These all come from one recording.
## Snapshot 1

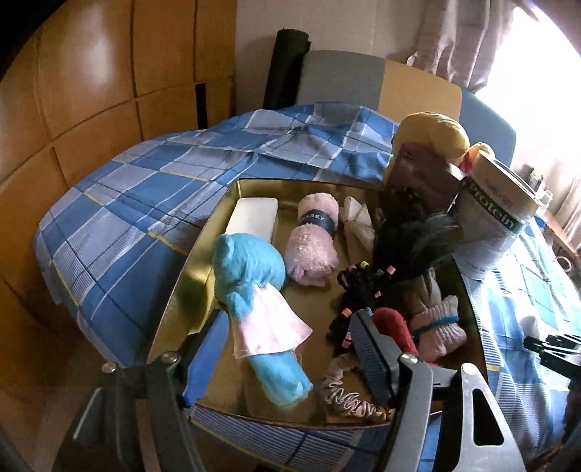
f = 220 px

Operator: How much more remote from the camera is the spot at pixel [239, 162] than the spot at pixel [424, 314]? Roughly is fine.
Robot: 25 cm
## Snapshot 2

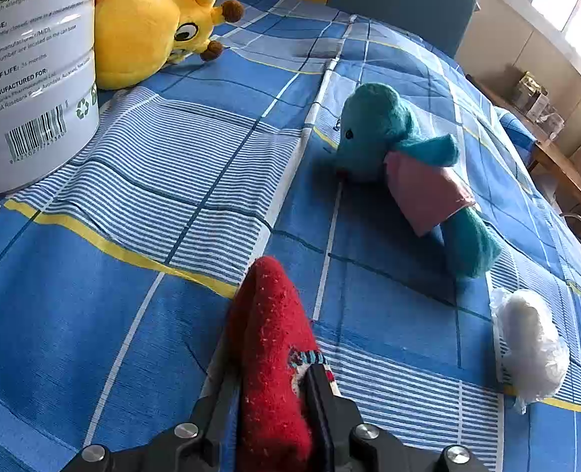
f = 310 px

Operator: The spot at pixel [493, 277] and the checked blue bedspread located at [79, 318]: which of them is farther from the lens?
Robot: The spot at pixel [493, 277]
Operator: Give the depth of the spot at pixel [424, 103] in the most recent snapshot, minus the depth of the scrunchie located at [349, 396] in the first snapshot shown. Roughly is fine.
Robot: 21 cm
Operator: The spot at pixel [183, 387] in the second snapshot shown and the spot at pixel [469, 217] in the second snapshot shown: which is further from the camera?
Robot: The spot at pixel [469, 217] in the second snapshot shown
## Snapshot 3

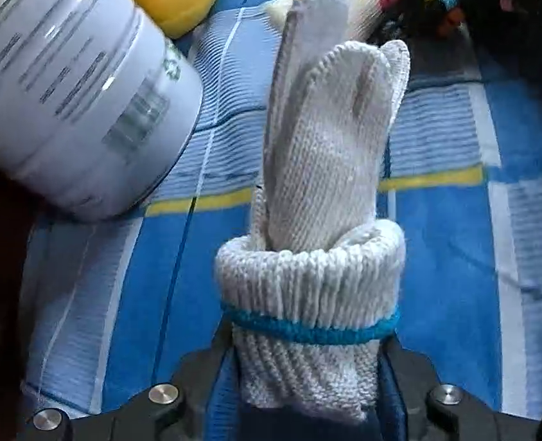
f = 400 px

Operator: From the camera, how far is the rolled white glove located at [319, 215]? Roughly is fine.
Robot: 9 cm
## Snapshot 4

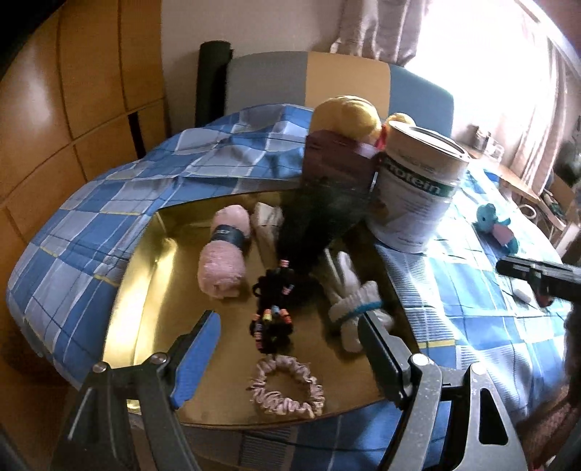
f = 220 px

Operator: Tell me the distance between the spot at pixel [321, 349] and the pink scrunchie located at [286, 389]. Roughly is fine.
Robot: 5 cm
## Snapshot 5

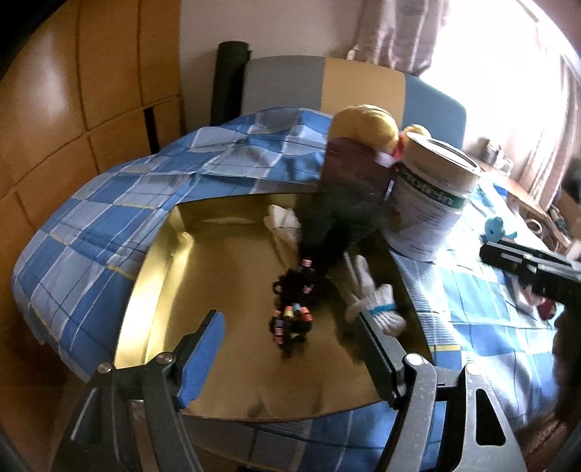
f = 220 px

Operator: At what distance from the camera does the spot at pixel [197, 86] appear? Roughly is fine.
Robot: 100 cm
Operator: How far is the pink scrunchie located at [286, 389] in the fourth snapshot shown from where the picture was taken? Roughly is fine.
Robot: 17 cm
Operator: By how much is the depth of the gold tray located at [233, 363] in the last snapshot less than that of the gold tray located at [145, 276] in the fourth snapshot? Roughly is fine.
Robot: 5 cm
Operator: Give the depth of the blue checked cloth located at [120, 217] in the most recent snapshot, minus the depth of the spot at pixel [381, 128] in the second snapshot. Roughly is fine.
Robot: 17 cm
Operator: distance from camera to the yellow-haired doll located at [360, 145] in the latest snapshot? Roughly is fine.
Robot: 30 cm
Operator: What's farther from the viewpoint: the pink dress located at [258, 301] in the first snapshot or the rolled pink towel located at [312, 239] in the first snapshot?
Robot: The rolled pink towel
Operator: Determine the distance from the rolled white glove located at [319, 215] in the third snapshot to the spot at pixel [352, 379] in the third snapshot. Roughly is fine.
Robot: 4 cm
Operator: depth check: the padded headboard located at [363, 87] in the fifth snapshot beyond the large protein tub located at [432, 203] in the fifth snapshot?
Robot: Yes
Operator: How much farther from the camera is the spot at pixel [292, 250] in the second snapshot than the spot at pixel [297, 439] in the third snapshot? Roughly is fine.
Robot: 5 cm
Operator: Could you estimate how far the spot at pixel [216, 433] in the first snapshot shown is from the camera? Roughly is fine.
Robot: 13 cm
